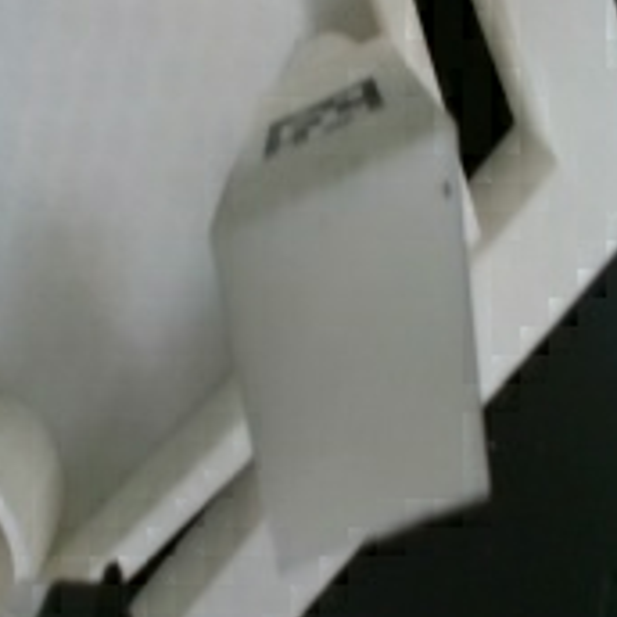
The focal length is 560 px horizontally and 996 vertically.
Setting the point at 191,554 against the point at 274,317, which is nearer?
the point at 274,317

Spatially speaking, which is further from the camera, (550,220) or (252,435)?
(550,220)

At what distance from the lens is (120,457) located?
0.575ft

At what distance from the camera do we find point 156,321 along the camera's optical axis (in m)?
0.167

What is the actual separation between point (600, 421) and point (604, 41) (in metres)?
0.080

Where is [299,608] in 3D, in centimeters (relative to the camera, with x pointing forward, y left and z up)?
(15.6, 0.2, -4.7)

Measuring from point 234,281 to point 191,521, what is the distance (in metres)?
0.119

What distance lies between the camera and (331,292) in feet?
0.230

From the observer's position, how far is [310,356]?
72 millimetres

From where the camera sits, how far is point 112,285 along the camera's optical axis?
165 millimetres

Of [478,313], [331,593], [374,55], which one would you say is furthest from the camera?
[331,593]

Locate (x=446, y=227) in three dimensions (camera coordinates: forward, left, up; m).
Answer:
(0.068, -0.017, 0.005)

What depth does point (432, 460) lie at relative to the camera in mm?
74

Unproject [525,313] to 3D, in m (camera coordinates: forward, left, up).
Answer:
(0.139, -0.054, -0.001)

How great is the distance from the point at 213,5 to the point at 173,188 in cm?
3.0

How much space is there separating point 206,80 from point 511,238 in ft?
0.269

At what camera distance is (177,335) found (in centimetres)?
16.8

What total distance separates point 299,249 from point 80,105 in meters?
0.108

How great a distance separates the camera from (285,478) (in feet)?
0.246

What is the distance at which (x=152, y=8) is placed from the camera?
15.0cm

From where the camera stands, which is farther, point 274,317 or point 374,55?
point 374,55

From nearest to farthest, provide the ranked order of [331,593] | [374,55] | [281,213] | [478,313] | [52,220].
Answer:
1. [281,213]
2. [374,55]
3. [478,313]
4. [52,220]
5. [331,593]

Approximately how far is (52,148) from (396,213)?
12.1 cm
